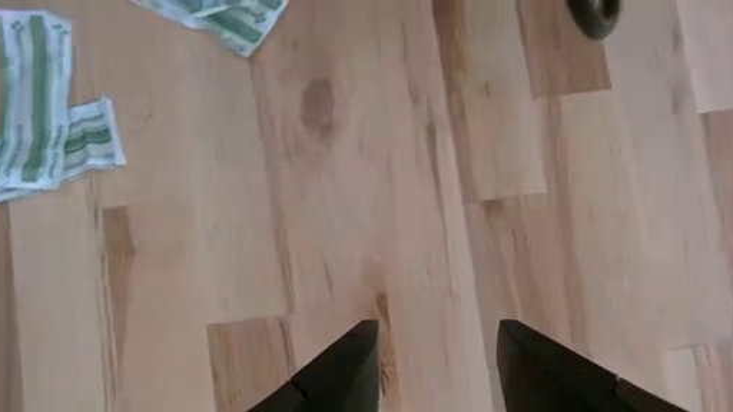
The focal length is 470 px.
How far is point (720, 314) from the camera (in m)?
0.236
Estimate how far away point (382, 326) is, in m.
0.229
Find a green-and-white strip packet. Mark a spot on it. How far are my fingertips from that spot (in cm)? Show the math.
Where the fingertips would meet: pixel (442, 338), depth ≈ 10.9 cm
Green-and-white strip packet: pixel (35, 33), depth ≈ 23.2 cm
Ahead = object depth − fingertip depth = 23.2 − 10.9 = 12.3 cm
Right of the fingertips ≈ -19.3 cm
Down from the fingertips ≈ -13.2 cm
Distance = √(ahead² + right² + down²) = √(12.3² + (-19.3)² + (-13.2)²) = 26.4 cm
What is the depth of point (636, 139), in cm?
24.2
